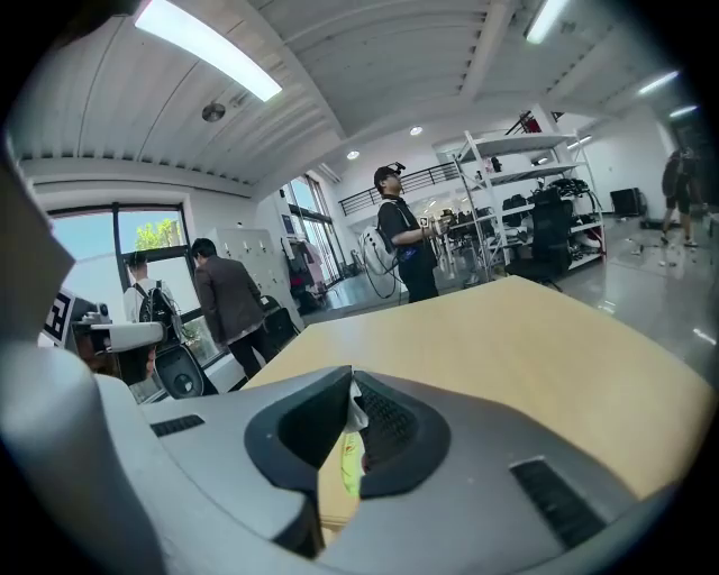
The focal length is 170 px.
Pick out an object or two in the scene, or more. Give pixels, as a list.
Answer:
- yellow-green scrap [347, 463]
- white tissue [352, 407]

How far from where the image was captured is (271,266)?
2.18 metres

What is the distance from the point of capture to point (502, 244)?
1475 mm

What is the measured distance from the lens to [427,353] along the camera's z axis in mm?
388

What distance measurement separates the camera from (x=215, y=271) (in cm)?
107.6

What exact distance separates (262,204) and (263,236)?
1.20 m

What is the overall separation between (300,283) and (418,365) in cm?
288.9

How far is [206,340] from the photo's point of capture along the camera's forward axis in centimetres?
179.5

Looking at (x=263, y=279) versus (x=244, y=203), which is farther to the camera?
(x=244, y=203)

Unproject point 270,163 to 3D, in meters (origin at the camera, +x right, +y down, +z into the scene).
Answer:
(-1.340, -1.894, 2.113)

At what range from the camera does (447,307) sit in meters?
0.56

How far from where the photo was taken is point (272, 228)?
296.2cm

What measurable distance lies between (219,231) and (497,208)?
9.771ft

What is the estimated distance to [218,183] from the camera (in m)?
1.85

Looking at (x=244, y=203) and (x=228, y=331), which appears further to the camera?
(x=244, y=203)

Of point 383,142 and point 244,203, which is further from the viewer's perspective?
point 383,142

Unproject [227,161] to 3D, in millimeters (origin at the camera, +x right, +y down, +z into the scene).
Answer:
(-1744, -1684, 1637)

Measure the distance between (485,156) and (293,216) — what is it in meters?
4.01
